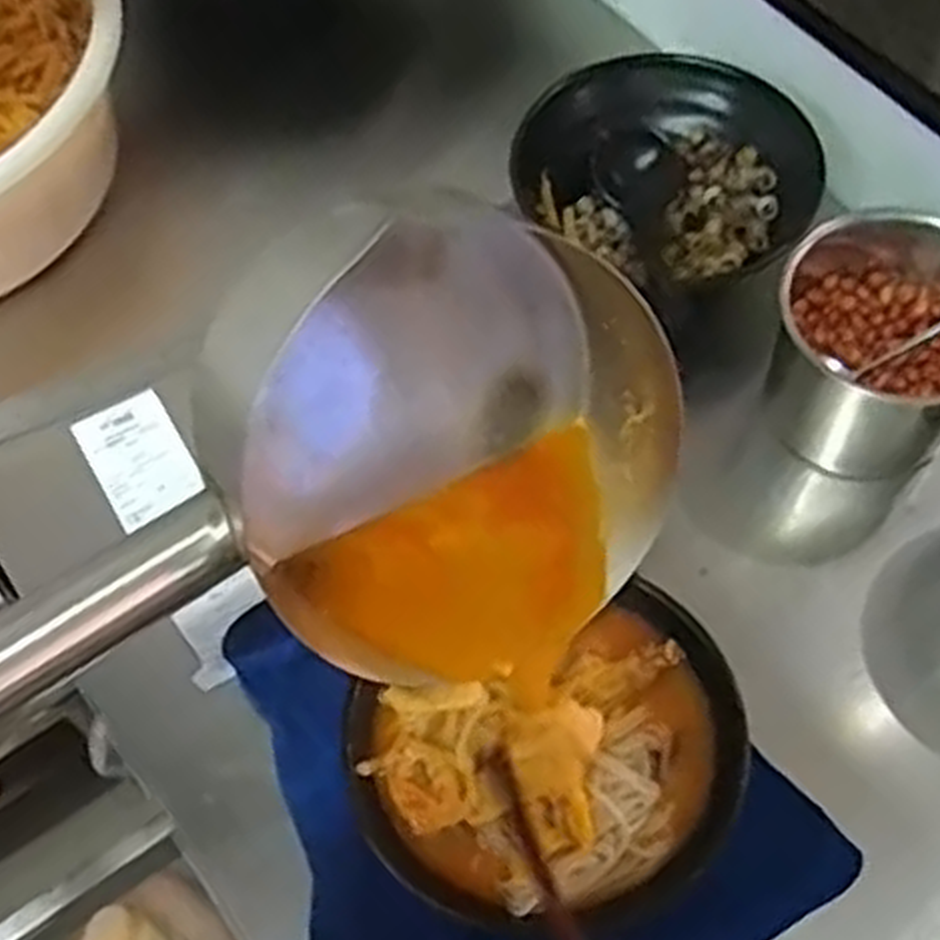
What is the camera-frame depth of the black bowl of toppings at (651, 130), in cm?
73.2
